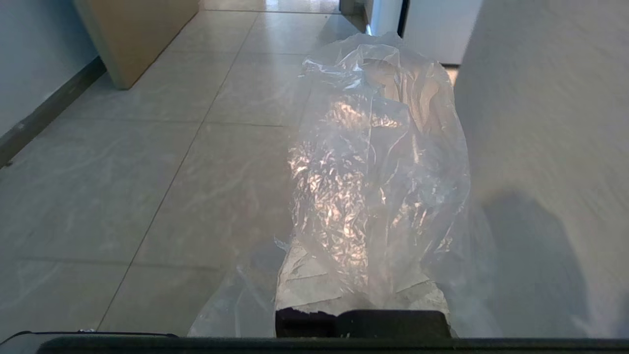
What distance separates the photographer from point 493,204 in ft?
1.021

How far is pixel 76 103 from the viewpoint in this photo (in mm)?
1319

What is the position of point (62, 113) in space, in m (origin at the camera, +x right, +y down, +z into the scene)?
(-1.026, -0.257, 1.272)

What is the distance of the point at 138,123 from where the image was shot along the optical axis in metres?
1.226

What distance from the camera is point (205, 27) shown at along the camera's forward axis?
1887 mm

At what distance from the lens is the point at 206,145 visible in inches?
44.87

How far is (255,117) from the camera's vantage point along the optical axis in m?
1.258

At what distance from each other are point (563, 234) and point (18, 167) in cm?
143.6

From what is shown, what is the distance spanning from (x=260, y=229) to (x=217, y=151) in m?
0.383

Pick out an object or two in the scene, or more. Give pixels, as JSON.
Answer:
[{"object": "trash bag", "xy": [393, 123]}]

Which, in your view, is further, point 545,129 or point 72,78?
point 72,78

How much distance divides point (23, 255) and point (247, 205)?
589mm

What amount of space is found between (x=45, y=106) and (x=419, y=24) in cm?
158.0

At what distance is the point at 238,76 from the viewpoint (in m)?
1.485

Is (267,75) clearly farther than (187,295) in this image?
Yes

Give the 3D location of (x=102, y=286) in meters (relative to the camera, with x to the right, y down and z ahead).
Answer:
(-0.520, 0.268, 0.767)

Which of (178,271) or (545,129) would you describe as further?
(178,271)

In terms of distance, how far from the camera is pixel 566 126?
0.217 meters
